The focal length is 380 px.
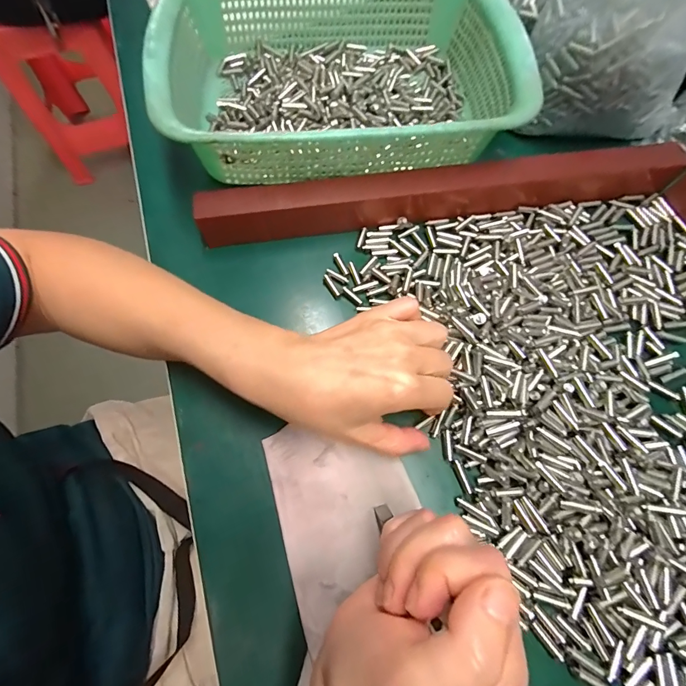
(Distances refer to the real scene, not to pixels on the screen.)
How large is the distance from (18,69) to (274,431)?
4.436 ft

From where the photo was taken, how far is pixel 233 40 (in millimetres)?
359

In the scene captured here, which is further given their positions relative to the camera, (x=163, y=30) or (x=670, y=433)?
(x=163, y=30)

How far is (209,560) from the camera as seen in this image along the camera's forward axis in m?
0.23

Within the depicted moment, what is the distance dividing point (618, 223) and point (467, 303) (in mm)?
169

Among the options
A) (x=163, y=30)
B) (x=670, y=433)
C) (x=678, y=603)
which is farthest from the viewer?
(x=163, y=30)

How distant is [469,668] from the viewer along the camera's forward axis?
4.78 inches

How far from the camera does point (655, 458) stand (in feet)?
0.82

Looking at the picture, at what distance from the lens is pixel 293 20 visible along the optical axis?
35.7 centimetres

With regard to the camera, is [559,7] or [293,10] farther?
[293,10]

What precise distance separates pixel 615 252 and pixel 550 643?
280 mm

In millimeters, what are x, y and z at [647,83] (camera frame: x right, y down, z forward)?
(238, -204, 292)

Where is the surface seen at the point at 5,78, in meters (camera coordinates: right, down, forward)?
(-0.919, -0.717, 0.955)

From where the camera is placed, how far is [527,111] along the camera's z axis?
0.865 feet

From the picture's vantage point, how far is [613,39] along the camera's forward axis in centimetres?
26.9

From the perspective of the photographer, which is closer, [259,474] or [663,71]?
[259,474]

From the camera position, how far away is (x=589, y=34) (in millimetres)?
274

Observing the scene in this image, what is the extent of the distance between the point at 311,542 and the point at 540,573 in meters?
0.14

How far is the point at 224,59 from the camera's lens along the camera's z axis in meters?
0.36

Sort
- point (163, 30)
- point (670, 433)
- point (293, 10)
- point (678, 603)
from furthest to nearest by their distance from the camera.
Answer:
point (293, 10), point (163, 30), point (670, 433), point (678, 603)

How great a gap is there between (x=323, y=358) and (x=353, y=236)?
14.3 cm

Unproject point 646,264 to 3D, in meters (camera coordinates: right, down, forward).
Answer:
(0.242, -0.064, 0.306)

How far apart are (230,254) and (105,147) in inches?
48.50
